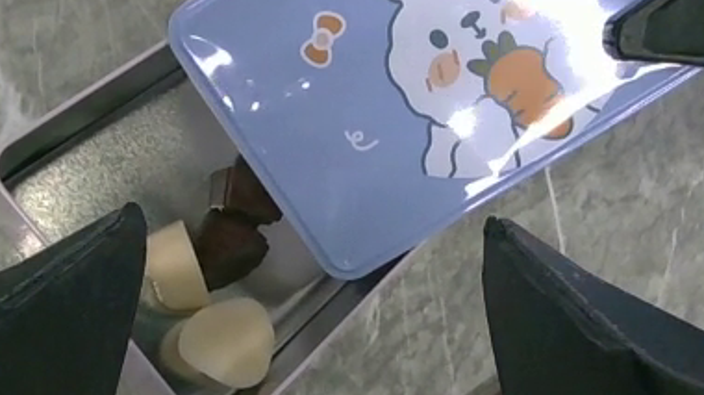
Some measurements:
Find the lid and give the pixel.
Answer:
(454, 49)
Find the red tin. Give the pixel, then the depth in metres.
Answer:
I can't see the red tin here.
